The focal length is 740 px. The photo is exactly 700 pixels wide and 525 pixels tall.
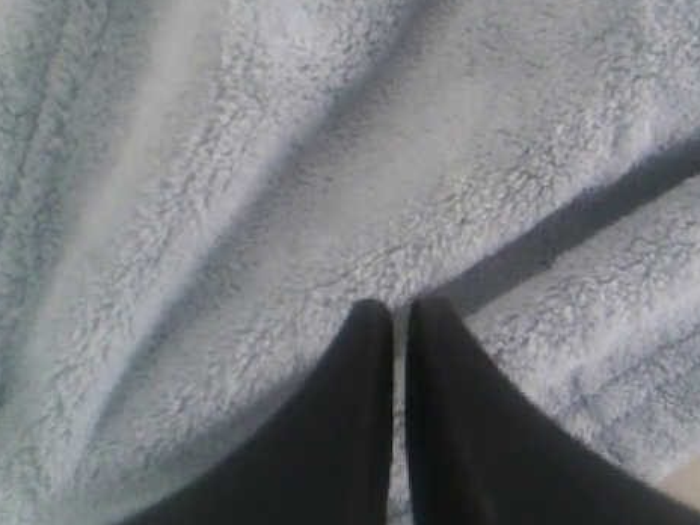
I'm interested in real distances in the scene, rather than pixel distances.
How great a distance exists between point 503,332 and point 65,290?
0.087 metres

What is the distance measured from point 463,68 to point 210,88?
5.4 centimetres

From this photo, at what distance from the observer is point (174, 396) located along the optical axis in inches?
6.22

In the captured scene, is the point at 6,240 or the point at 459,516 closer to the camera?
the point at 459,516

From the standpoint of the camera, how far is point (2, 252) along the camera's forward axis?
156 millimetres

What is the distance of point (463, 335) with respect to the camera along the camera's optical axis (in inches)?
4.01

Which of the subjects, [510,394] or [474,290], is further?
[474,290]

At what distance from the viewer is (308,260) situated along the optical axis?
0.156 meters

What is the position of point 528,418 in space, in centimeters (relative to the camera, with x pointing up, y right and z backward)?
(-1.7, 1.9, -8.0)

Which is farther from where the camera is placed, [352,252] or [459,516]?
[352,252]

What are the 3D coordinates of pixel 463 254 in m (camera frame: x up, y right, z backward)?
(0.002, 0.024, -0.154)

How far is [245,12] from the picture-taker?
14.1 cm

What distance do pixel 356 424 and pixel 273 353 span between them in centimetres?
7.7

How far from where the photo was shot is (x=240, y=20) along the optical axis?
141 mm

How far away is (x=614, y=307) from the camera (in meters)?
0.149

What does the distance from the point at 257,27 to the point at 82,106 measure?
0.142 ft

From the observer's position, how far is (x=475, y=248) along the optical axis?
154 mm

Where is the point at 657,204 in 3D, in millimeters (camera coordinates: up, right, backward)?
(12, 66, -156)

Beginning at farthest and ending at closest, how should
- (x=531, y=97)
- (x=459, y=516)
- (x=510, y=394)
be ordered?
(x=531, y=97) > (x=510, y=394) > (x=459, y=516)

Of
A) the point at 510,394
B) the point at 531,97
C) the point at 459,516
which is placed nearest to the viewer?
the point at 459,516

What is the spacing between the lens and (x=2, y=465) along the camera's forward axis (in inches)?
6.00

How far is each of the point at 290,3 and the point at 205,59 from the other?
2.2 cm

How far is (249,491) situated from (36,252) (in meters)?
0.110
